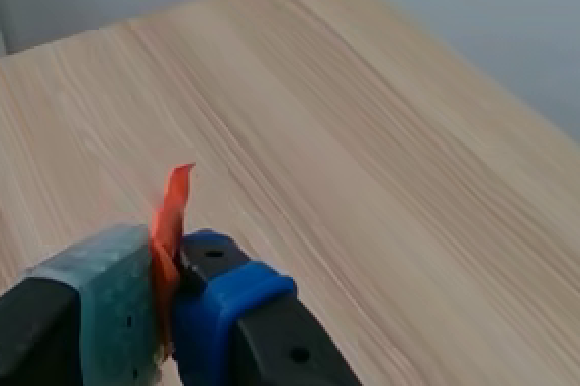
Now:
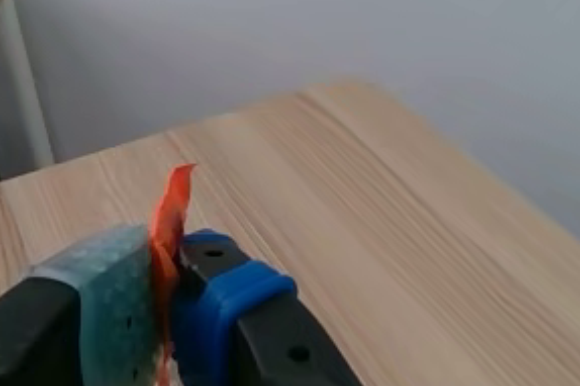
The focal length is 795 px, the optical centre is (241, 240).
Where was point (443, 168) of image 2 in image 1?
[419, 58]
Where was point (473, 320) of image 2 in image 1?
[450, 212]
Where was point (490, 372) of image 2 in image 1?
[467, 266]
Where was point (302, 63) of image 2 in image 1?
out of view
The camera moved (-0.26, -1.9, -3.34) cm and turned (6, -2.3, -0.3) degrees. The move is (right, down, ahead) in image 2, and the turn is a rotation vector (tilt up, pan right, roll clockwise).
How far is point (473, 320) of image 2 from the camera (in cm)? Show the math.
Match in image 1: (450, 212)
Lens distortion: small
With the camera's turn undone = (450, 212) rotated by (-6, 2.3, 0.3) degrees = (485, 297)
Shift in y = 297 - 320 = -23 px
Pixels from centre = 297 - 240 = 57 px
Depth = (focal length · move down - pixels from centre · move ahead) / shift = (795 · (-1.9) - 57 · (-3.34)) / (-23) = (-1510.5 - (-190.38)) / (-23) = -1320.12 / (-23) = 57.4 cm
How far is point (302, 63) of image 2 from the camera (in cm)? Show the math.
Match in image 1: out of view, so can't triangulate
Depth by eye ≈ 110.9 cm
